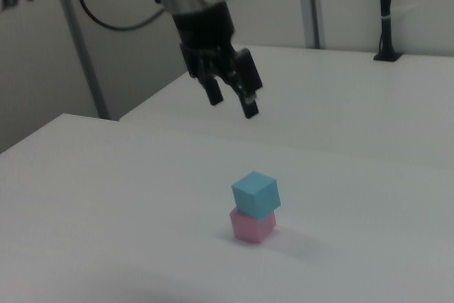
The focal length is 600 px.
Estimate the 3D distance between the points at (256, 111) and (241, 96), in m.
0.034
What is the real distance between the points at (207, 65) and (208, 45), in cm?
6.3
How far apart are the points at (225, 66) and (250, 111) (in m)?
0.072
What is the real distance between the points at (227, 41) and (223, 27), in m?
0.019
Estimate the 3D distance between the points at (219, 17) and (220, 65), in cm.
6.8
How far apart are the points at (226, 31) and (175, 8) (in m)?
0.074
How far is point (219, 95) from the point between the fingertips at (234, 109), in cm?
4.6
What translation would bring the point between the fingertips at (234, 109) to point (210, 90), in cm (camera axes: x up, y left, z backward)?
3.0, 3.9, -1.3
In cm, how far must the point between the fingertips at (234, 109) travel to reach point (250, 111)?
5.6
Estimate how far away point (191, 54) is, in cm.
88.7
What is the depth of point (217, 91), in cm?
92.4
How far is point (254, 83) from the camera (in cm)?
82.5
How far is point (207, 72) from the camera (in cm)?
88.7
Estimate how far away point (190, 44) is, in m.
0.809
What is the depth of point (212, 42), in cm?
80.4
